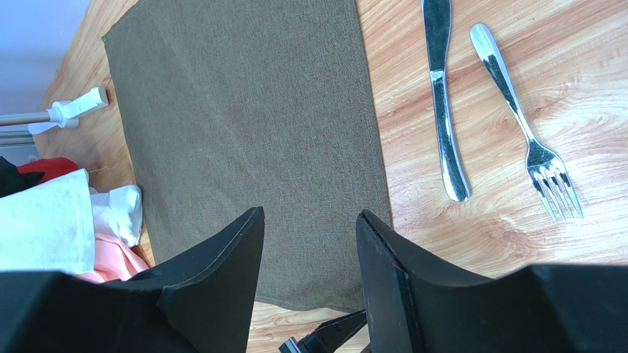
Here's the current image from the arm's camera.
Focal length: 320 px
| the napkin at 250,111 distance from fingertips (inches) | 11.0 |
